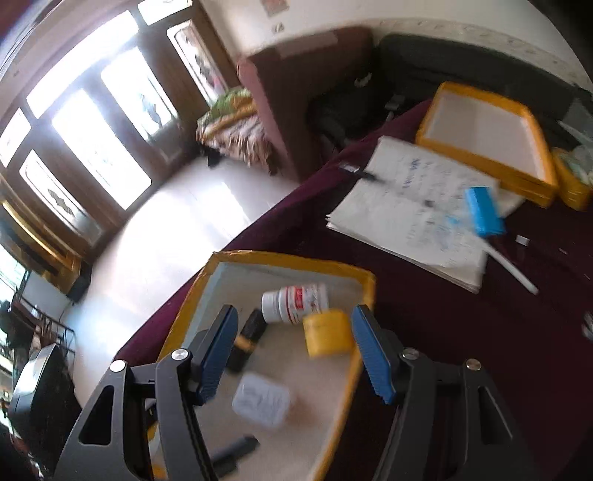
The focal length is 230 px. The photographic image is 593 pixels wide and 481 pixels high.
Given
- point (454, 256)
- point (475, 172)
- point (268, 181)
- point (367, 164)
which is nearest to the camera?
point (454, 256)

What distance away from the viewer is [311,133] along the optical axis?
121.8 centimetres

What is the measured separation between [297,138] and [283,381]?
1.272m

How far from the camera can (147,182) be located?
235.2 cm

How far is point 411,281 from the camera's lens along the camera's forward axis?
0.678ft

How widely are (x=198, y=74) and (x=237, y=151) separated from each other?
1.653 m

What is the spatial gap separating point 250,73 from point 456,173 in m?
1.063

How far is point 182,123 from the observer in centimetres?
228.9

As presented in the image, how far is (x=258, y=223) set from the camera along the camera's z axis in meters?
0.310

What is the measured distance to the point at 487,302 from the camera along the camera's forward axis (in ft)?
0.532

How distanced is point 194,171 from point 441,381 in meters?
2.721

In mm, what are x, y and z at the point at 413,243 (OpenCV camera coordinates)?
(125, -6, 221)

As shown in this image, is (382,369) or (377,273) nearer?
(382,369)

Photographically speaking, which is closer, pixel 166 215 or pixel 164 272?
pixel 164 272

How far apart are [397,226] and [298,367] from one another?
18.2cm

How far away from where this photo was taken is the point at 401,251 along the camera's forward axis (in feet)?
0.728

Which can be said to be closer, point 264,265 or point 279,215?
point 264,265

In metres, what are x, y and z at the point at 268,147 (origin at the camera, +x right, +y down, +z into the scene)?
(-0.177, -0.648, 1.336)

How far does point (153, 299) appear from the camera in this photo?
1.451 meters

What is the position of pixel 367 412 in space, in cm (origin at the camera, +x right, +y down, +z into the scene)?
(6.2, 14.2, 15.3)

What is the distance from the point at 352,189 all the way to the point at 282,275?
147 millimetres

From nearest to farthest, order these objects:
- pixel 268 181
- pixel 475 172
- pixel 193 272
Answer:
pixel 475 172 → pixel 193 272 → pixel 268 181

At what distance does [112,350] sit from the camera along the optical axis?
1.313 meters
